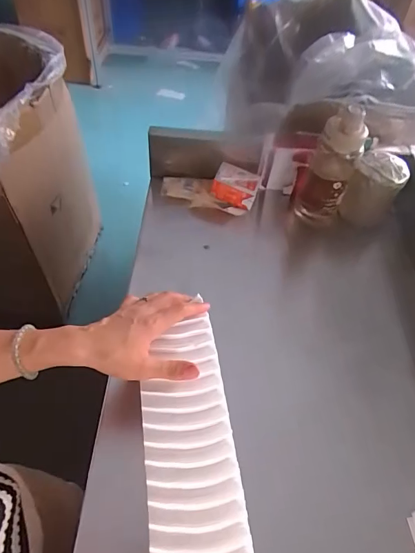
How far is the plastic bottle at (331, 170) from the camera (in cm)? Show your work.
Edges: (359, 105), (307, 221)
Actual size ≈ 22.5 cm
Size in the image = √((359 - 307)² + (221 - 105)²) = 127 px
Focal length ≈ 390 px
Distance from the camera = focal length · actual size / size in the image = 390 · 22.5 / 127 = 69.1 cm
